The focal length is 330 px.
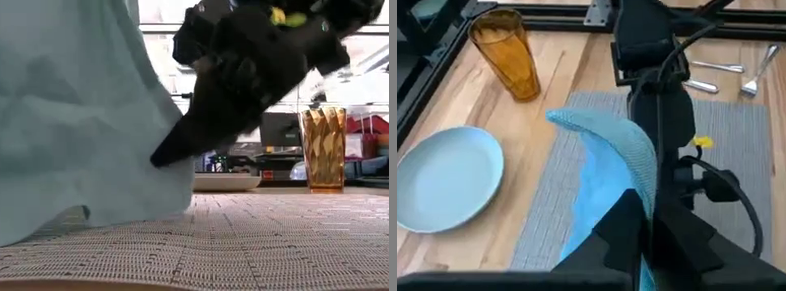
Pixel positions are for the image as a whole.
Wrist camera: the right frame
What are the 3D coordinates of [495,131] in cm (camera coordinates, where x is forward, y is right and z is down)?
(62.2, -17.7, -2.6)

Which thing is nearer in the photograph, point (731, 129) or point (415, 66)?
point (731, 129)

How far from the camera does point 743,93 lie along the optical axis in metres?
0.576

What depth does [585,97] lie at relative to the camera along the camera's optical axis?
2.073 feet

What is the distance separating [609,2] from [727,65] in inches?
12.20

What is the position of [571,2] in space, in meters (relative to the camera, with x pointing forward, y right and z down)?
(0.808, -0.048, -0.350)

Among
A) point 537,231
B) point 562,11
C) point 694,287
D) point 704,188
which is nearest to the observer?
point 694,287

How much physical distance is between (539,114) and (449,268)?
0.296 meters

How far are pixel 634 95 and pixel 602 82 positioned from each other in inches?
13.99

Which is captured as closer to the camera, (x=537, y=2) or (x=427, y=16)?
(x=537, y=2)

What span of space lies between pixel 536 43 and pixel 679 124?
1.752 feet

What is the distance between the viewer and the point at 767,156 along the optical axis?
503 mm

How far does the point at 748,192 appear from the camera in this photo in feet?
1.567

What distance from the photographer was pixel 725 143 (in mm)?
528

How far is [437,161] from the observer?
60.2 cm

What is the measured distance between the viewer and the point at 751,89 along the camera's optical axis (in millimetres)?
572

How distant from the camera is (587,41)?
719 mm

